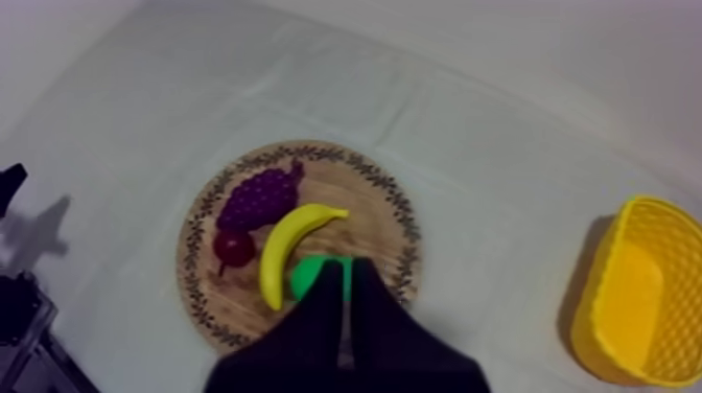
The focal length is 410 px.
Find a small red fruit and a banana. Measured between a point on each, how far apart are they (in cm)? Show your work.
Small red fruit: at (232, 245), depth: about 45.4 cm
Banana: at (312, 214), depth: about 47.5 cm
Gap across the image: about 9.9 cm
Depth gap = 47.5 - 45.4 = 2.1 cm
Total distance = sqrt(gap across the image^2 + depth gap^2) = sqrt(9.9^2 + 2.1^2) = 10.1 cm
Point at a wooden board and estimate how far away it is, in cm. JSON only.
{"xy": [347, 183], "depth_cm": 51.9}
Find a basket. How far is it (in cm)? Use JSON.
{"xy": [637, 324], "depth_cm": 42.7}
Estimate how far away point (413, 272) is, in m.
0.459
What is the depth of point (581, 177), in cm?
53.1
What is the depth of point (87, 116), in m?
0.602
